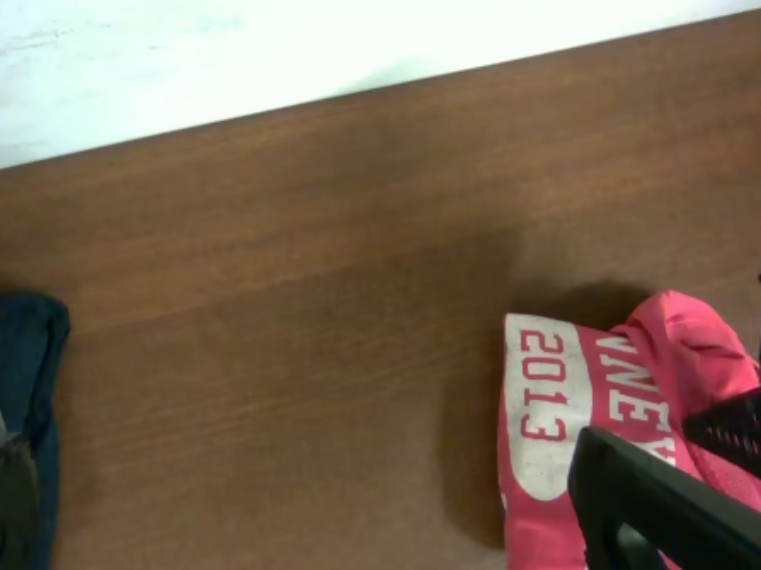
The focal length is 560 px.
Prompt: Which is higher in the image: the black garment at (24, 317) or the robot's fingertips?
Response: the black garment at (24, 317)

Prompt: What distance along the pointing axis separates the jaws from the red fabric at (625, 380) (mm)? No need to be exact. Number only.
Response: 237

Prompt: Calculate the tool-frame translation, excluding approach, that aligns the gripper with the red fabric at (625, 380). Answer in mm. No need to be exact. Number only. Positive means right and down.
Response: 221, 168

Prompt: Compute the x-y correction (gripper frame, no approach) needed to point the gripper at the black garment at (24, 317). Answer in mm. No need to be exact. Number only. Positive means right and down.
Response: -193, 126

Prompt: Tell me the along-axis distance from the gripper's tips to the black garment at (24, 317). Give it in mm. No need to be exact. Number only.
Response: 251

